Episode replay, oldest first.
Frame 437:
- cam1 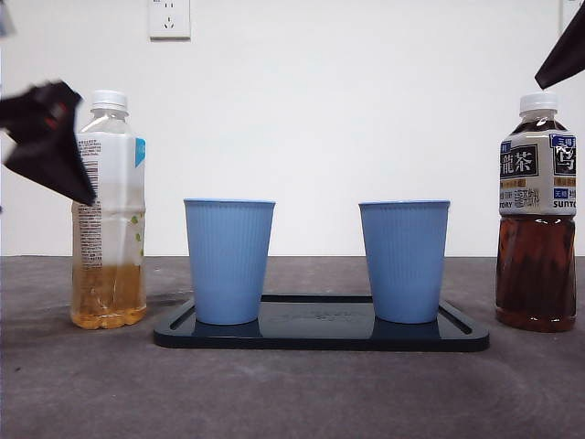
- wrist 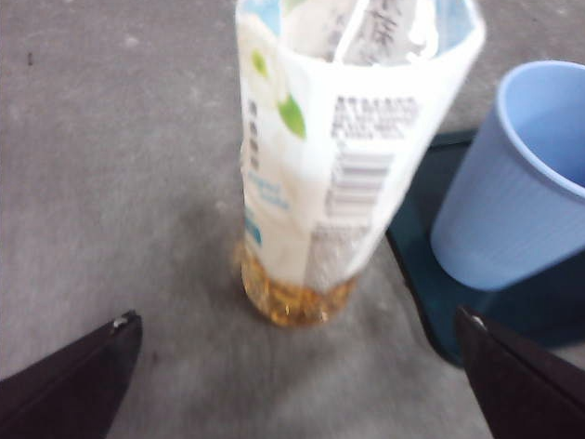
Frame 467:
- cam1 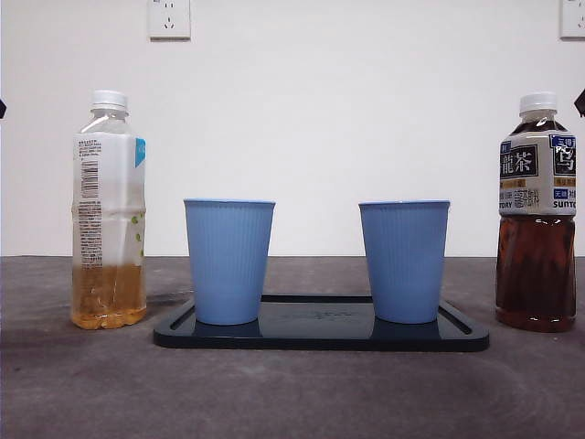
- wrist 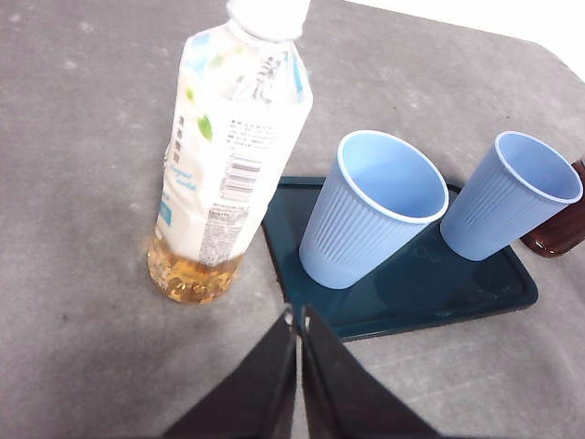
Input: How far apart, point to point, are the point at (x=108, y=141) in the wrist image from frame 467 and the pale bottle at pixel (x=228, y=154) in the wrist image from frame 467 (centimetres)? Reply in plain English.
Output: The point at (x=108, y=141) in the wrist image from frame 467 and the pale bottle at pixel (x=228, y=154) in the wrist image from frame 467 are 21.6 cm apart.
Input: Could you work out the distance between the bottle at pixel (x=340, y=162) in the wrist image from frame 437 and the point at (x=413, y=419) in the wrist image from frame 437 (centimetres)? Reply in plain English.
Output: Between the bottle at pixel (x=340, y=162) in the wrist image from frame 437 and the point at (x=413, y=419) in the wrist image from frame 437, the distance is 15.9 cm.
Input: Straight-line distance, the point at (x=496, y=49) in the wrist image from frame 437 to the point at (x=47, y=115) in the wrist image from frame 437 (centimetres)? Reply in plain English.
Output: The Euclidean distance from the point at (x=496, y=49) in the wrist image from frame 437 to the point at (x=47, y=115) in the wrist image from frame 437 measures 37.9 cm.
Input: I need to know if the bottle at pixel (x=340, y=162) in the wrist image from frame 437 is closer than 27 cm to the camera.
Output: Yes.
